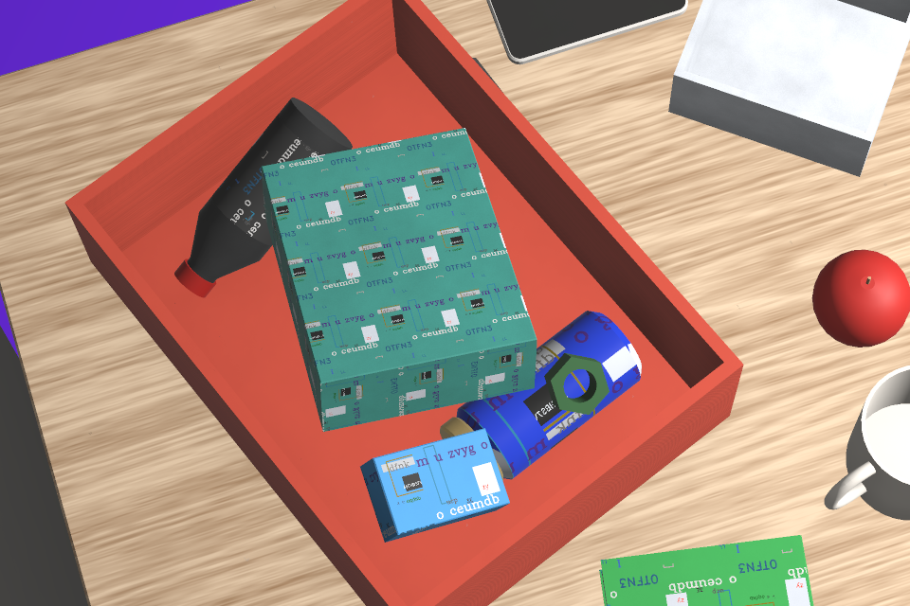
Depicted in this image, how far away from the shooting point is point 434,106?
6.427ft

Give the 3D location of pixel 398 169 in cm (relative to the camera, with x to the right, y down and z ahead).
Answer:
(-4.0, -9.5, 179.1)

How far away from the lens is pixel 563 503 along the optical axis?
1726mm

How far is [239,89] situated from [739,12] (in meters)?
0.415

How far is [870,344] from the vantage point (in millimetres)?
1853

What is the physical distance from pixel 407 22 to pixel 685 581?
0.468 metres

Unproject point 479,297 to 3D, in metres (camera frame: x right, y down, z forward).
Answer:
(0.017, -0.004, 1.724)

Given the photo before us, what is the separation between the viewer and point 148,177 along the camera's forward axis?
1848 millimetres

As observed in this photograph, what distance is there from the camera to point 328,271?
1.737 m

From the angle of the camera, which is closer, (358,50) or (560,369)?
(560,369)

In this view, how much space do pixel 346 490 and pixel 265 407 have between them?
0.291 feet

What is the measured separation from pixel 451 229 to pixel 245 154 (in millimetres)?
198

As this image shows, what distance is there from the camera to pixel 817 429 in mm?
1865

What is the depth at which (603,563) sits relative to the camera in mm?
1803

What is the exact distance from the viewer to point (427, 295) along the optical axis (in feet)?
5.659

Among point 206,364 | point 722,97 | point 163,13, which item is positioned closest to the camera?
point 206,364

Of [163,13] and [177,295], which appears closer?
[177,295]

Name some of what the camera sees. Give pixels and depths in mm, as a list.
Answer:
- box [434,485]: 1750 mm
